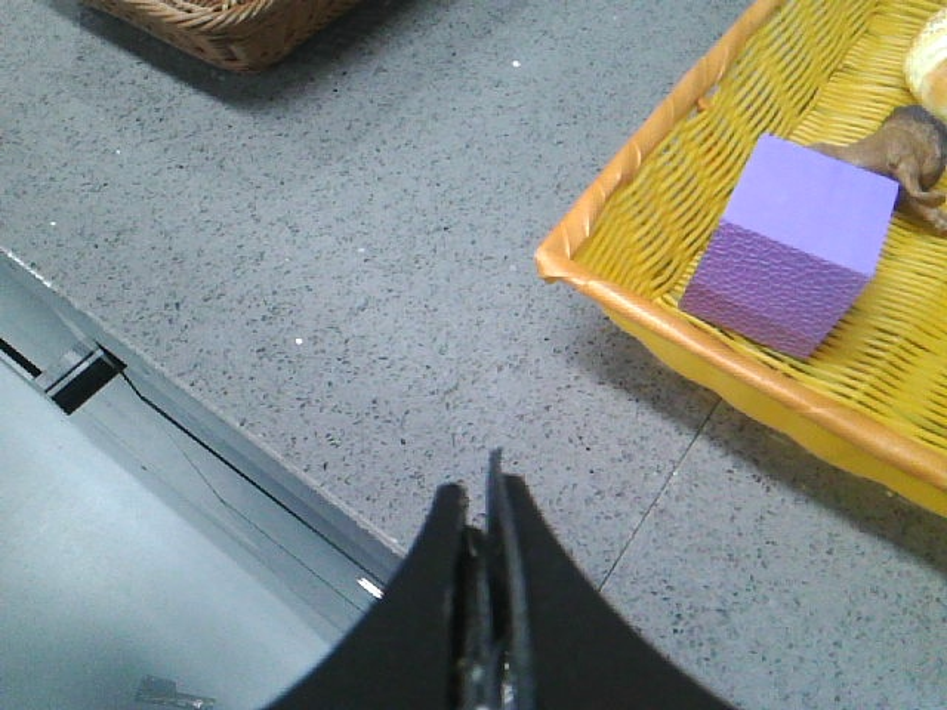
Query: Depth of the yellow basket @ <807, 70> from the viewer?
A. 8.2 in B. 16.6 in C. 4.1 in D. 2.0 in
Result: B
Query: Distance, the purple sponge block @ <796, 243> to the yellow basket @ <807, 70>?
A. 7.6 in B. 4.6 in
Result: A
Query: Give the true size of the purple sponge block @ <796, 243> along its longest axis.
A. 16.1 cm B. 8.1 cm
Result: B
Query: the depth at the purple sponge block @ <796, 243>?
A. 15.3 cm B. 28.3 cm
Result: B
